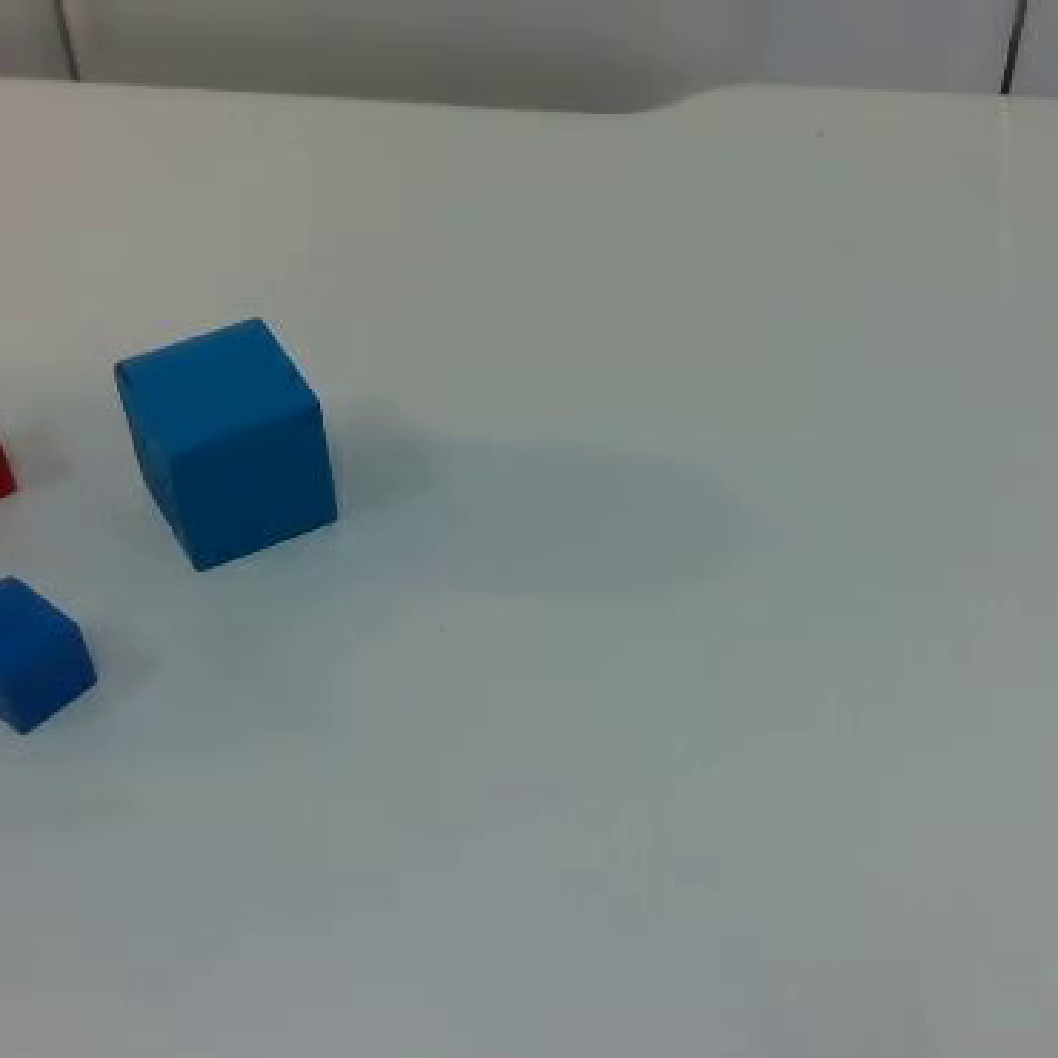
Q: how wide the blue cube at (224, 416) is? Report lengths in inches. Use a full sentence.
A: The blue cube at (224, 416) has a width of 2.3in.
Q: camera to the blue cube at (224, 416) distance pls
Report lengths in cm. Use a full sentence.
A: The blue cube at (224, 416) sits 51.8cm from the camera.
